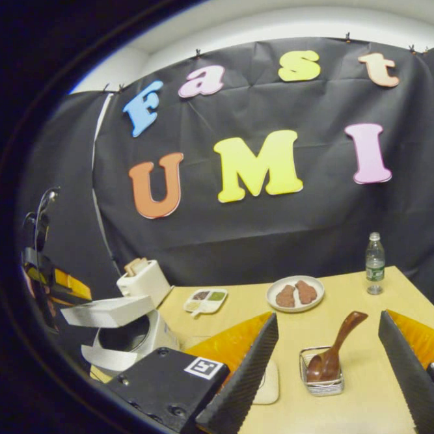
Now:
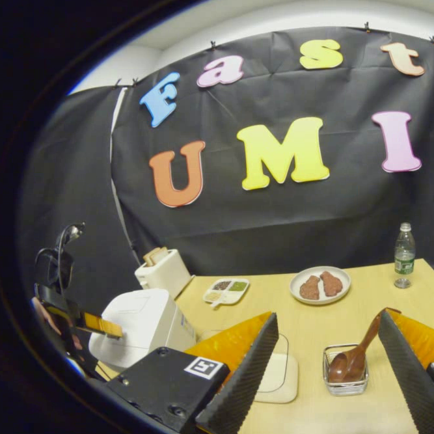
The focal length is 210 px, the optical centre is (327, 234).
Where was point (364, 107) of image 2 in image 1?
[338, 120]
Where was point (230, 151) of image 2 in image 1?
[207, 163]
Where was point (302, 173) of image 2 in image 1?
[276, 186]
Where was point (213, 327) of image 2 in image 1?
[197, 334]
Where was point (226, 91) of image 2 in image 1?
[205, 102]
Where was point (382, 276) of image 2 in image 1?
[355, 284]
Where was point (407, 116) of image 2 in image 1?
[379, 127]
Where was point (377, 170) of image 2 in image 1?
[349, 182]
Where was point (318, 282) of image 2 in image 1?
[293, 290]
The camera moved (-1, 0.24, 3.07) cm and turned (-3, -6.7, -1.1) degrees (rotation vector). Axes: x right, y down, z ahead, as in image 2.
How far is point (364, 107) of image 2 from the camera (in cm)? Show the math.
Match in image 1: (338, 120)
Lens distortion: too large to triangulate
Depth: about 73.7 cm
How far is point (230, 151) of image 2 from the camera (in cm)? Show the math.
Match in image 1: (207, 163)
Lens distortion: too large to triangulate
Depth: about 75.6 cm
